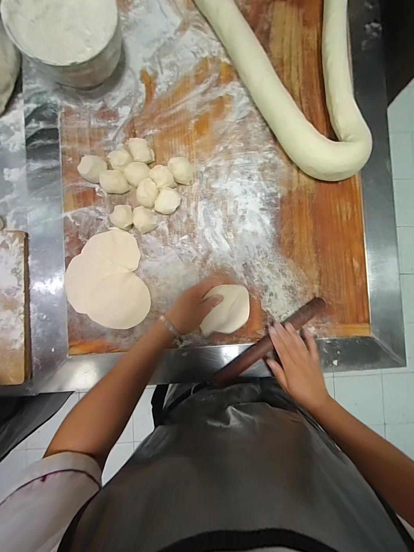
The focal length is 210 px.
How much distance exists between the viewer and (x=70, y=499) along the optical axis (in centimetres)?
21.1

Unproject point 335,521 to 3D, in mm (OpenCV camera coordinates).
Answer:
(89, 170, 147)

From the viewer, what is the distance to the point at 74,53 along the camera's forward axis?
400 millimetres

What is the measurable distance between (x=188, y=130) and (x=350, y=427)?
2.100 ft

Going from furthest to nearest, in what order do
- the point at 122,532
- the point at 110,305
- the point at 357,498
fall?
the point at 110,305, the point at 357,498, the point at 122,532

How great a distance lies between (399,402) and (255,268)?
1.59 metres

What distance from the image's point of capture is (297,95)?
47.6 centimetres

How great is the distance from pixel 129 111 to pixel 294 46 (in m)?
0.40

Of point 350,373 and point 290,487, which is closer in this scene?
point 290,487

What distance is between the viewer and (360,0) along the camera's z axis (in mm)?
474

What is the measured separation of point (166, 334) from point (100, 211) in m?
0.30

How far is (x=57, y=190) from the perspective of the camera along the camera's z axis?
1.460 ft

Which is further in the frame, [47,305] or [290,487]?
[47,305]

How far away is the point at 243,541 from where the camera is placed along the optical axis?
128 mm

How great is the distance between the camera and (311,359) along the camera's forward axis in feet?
1.35

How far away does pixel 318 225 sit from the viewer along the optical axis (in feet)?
1.54

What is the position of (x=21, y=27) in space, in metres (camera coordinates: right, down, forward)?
(-0.327, -0.438, 0.374)

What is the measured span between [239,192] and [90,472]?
51.0 cm

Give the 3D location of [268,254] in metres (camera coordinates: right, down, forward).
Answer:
(0.133, -0.046, 0.462)

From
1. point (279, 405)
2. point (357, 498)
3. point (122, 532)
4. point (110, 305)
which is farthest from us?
point (110, 305)

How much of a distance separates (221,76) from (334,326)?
0.60m

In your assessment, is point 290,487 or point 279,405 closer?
point 290,487

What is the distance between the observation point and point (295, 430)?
0.24 meters
